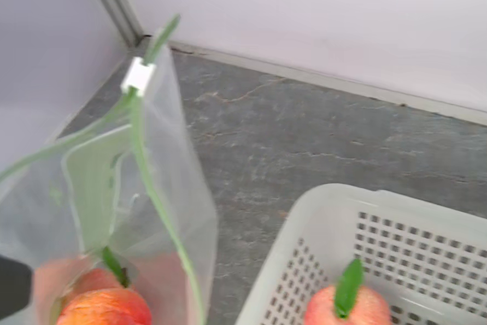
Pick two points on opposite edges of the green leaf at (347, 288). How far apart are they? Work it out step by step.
True span ≈ 4.8 cm
Opposite edges: (338, 317), (357, 259)
Span in the image = √((357 − 338)² + (317 − 259)²) = 61 px
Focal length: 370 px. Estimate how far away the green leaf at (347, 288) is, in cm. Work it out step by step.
Depth = focal length × true span / span in the image = 370 × 4.8 / 61 = 29.1 cm
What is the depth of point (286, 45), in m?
0.54
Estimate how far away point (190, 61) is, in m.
0.62
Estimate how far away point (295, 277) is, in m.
0.32
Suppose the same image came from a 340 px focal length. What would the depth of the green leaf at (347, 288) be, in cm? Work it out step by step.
Depth = focal length × true span / span in the image = 340 × 4.8 / 61 = 26.8 cm
